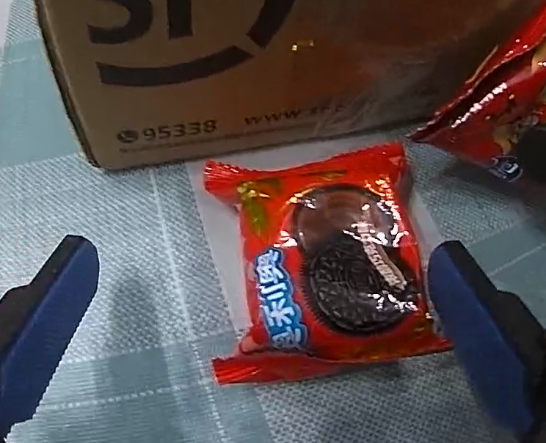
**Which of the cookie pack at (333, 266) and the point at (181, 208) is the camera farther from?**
the point at (181, 208)

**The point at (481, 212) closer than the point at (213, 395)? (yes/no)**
no

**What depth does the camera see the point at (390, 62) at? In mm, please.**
about 165 mm

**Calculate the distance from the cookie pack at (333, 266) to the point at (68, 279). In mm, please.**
about 79 mm

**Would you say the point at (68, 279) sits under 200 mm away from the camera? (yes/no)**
yes

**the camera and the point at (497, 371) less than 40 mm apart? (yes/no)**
no

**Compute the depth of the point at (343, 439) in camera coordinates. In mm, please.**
about 149 mm

